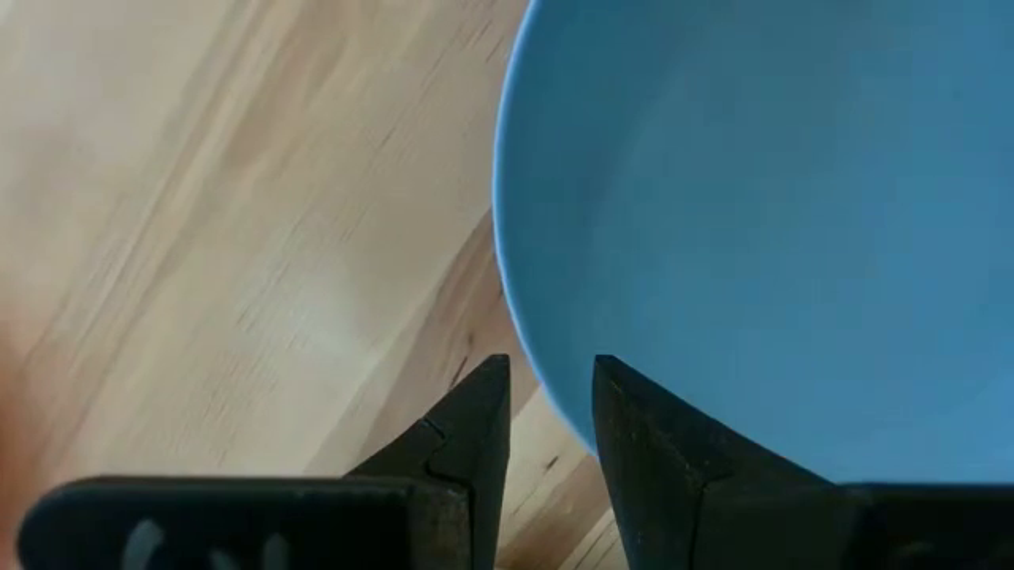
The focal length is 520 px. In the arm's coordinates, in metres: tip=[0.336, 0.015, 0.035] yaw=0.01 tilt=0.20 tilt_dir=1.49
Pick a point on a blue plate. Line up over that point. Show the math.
Blue plate: pixel (754, 174)
Going straight down, the gripper lands at: (551, 358)
Gap right in the image ≈ 0.059 m
Gap up in the image ≈ 0.045 m
Image right, in the arm's axes = (cos(yaw), sin(yaw)) = (cos(0.01), sin(0.01)) = (1.000, 0.010)
Image up, in the arm's axes = (-sin(yaw), cos(yaw)) = (-0.010, 1.000)
Move = gap right × image right + gap up × image up = 0.059 × (1.000, 0.010) + 0.045 × (-0.010, 1.000) = (0.059, 0.046) m
Target = tip + move = (0.336, 0.015) + (0.059, 0.046) = (0.395, 0.061) m
Distance to move = √(0.059² + 0.046²) = 0.075 m
Lined up before moving (within 0.02 m)? 0.075 ≥ 0.02, so no
